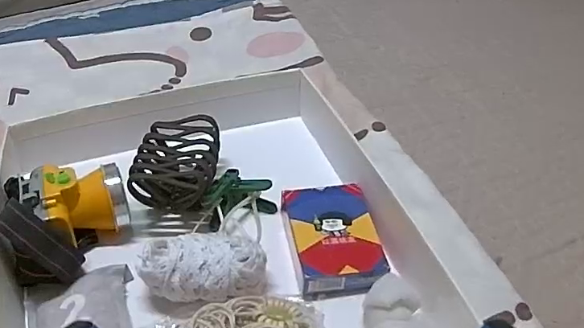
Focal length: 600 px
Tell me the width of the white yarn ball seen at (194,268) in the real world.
4.3 centimeters

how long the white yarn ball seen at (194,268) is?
8.2 centimeters

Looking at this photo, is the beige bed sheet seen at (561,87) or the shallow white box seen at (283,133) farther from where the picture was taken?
The beige bed sheet

